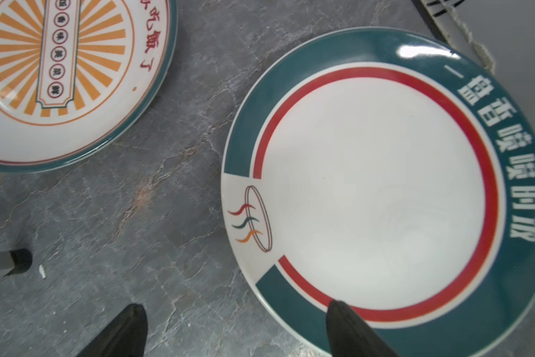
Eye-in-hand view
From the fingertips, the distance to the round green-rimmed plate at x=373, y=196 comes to 12.3 cm.
